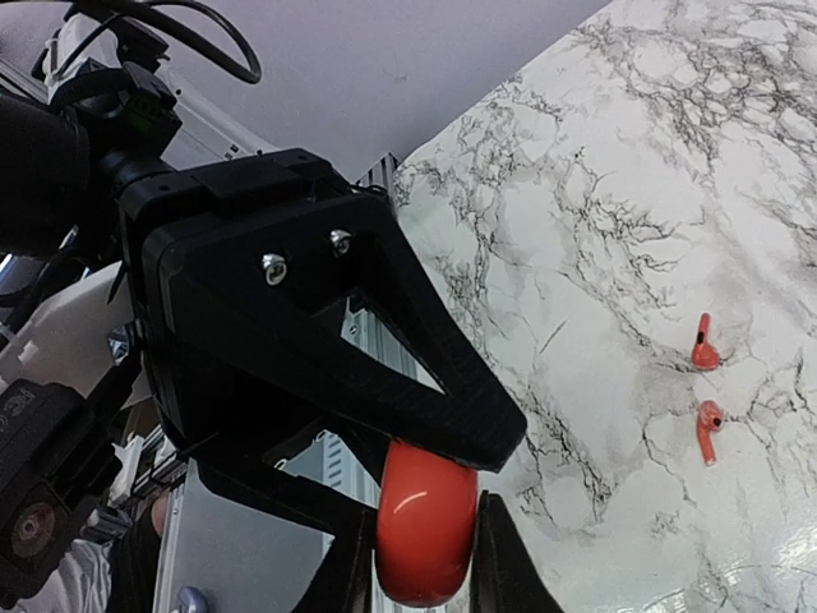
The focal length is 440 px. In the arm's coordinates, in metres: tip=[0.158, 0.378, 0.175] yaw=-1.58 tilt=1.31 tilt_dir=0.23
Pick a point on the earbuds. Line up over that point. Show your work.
Earbuds: at (704, 345)
Where the gripper would land: (612, 566)
Gap right in the picture: about 0.086 m
Gap up in the picture: about 0.093 m
Picture right, in the arm's axes = (cos(yaw), sin(yaw)) = (cos(-1.58), sin(-1.58)) = (-0.009, -1.000)
Picture up, in the arm's axes = (-sin(yaw), cos(yaw)) = (1.000, -0.009)
Move = gap right * picture right + gap up * picture up = 0.086 * (-0.009, -1.000) + 0.093 * (1.000, -0.009) = (0.092, -0.087) m
New position = tip + move = (0.158, 0.378) + (0.092, -0.087) = (0.250, 0.291) m
Distance to move = sqrt(0.092^2 + (-0.087)^2) = 0.127 m
Already lined up (within 0.02 m)? 0.127 >= 0.02, so no
